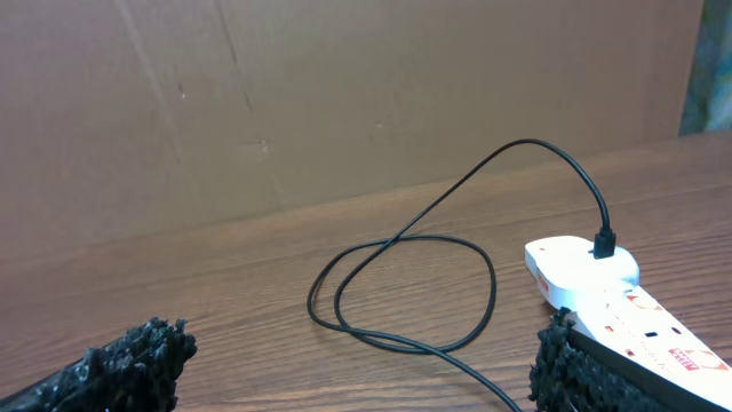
Measure the gap from the fingertips to the narrow white power strip located at column 586, row 284. [mm] Reply in plain English.
=> I'd put it at 252 mm.
